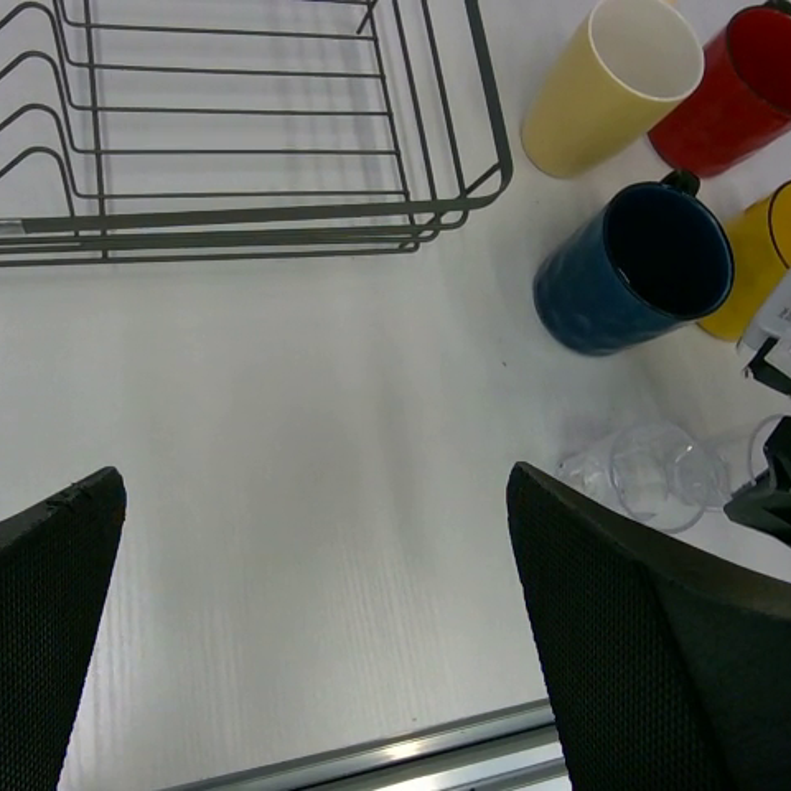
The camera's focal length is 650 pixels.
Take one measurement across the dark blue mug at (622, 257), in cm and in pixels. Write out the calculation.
True size: about 7.8 cm
Edges: (601, 213), (660, 333)
Size in pixels = sqrt((660 - 601)^2 + (333 - 213)^2) = 134 px
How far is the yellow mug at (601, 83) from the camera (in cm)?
41.5
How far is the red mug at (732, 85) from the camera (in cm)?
46.3
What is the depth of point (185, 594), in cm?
35.1
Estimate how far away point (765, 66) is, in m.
0.474
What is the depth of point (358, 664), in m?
0.361
